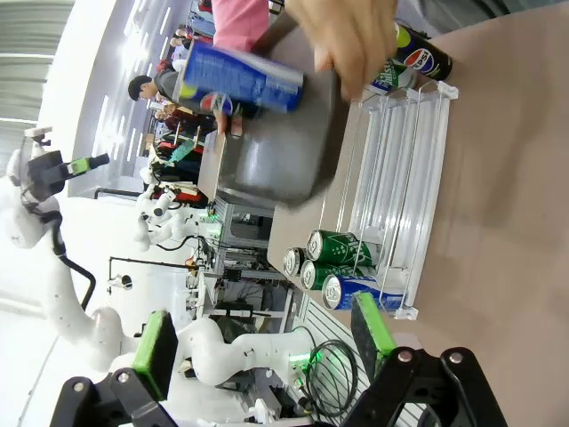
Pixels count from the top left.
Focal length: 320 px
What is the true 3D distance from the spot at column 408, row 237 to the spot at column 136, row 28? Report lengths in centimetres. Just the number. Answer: 507.0
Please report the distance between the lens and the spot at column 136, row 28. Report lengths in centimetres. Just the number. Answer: 389.9
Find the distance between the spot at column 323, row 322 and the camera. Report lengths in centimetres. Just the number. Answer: 99.2
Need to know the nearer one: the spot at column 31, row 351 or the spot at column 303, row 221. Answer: spot at column 303, row 221
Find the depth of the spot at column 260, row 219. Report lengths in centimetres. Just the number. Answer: 306.2
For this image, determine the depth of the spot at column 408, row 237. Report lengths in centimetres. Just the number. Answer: 51.1
